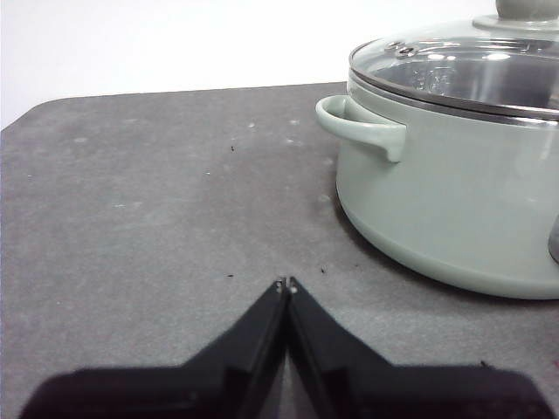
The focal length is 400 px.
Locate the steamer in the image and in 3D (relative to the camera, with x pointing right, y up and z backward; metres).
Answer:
(445, 200), at (0.096, 0.006, -0.239)

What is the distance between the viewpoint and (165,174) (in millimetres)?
454

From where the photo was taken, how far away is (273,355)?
0.101 metres

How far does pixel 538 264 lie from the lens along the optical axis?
23.6 cm

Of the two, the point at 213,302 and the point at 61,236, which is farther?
the point at 61,236

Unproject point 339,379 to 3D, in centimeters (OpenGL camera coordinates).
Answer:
(0.8, -2.6, -6.1)

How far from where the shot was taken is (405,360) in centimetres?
24.3

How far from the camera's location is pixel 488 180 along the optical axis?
8.69 inches

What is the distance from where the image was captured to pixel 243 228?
36.1 centimetres

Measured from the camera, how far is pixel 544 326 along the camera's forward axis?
259mm

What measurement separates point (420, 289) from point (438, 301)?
0.015 meters

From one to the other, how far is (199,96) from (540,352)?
61.8 centimetres

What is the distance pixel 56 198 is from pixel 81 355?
0.221 metres

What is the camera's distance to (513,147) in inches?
8.21

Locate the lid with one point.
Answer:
(472, 73)

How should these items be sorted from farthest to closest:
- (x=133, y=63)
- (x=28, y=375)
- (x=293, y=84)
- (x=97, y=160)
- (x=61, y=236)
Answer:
(x=293, y=84) → (x=133, y=63) → (x=97, y=160) → (x=61, y=236) → (x=28, y=375)

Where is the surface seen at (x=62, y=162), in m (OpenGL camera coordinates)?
(-0.272, 0.057, -0.485)

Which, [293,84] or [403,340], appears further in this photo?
[293,84]

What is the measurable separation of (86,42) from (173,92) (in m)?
0.156
